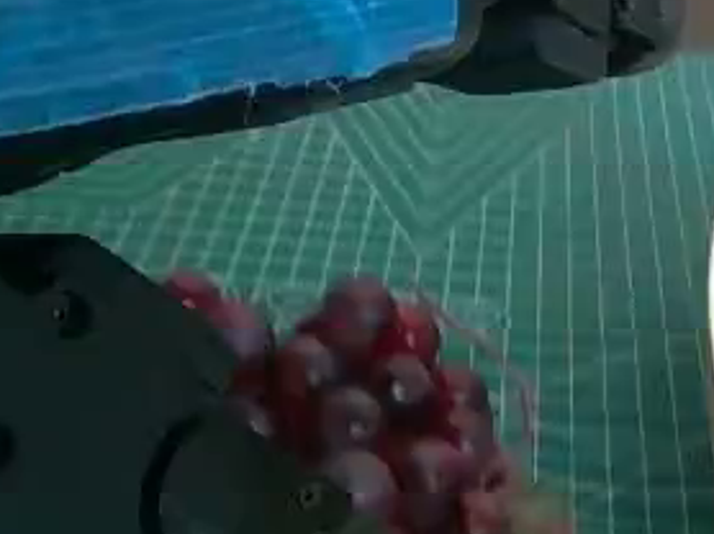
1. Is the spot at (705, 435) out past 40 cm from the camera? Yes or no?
no
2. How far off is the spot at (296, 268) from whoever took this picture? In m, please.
0.328
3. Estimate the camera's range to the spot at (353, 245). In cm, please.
33.7
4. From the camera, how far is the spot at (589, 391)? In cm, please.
28.8
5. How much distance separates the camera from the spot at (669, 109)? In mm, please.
409
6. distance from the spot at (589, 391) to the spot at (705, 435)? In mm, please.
35
